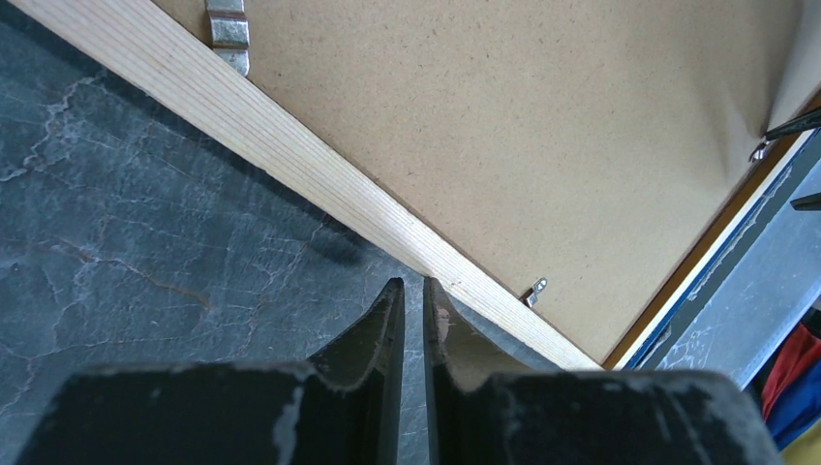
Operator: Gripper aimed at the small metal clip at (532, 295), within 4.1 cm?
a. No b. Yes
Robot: a.
